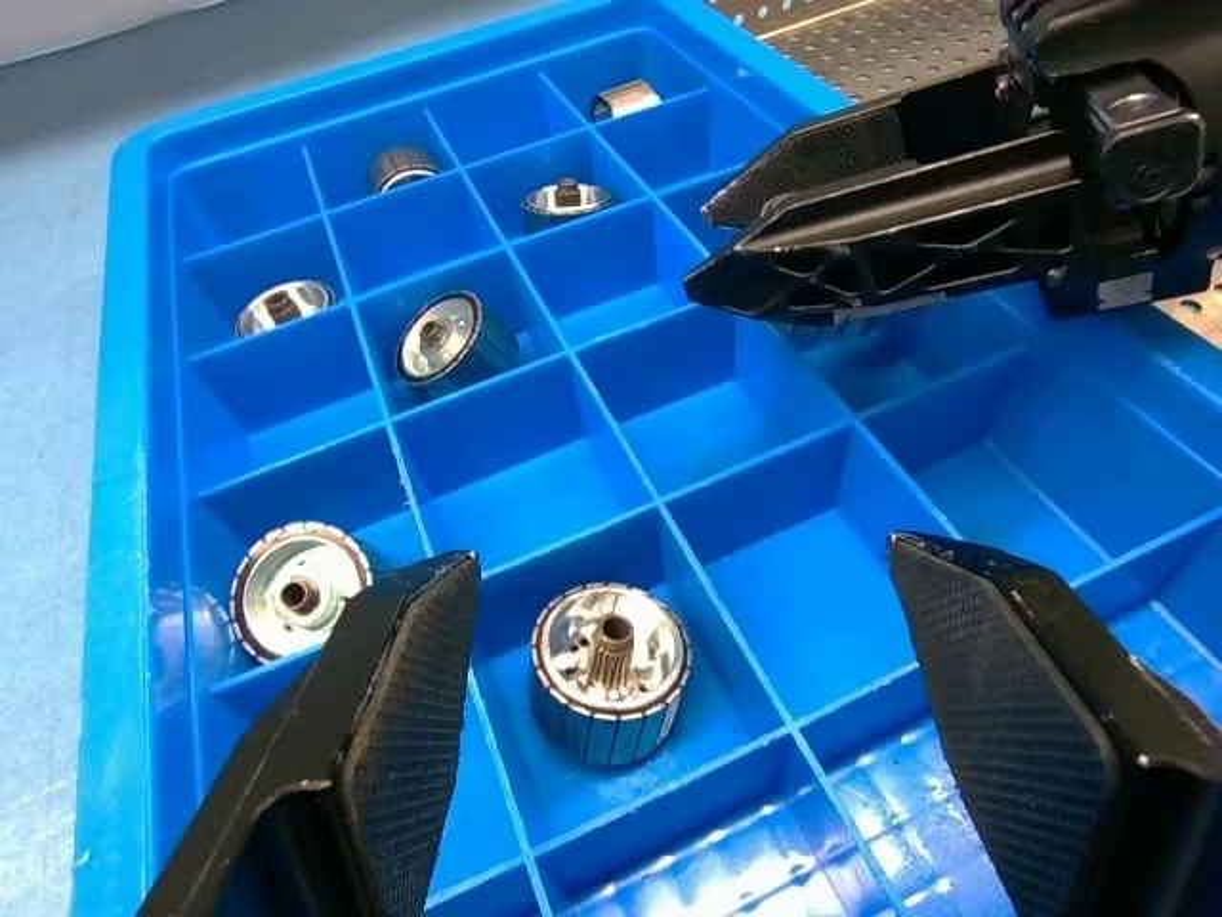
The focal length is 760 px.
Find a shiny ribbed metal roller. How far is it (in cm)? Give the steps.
Pixel: (608, 648)
Edge pixels: (611, 583), (611, 763)
Size in the image = 763 - 583 = 180 px
Physical size: about 4.0 cm
Depth = focal length * physical size / size in the image = 760 * 4.0 / 180 = 16.9 cm
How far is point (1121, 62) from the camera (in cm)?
13.1
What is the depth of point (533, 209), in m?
0.26
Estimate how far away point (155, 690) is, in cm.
13.9
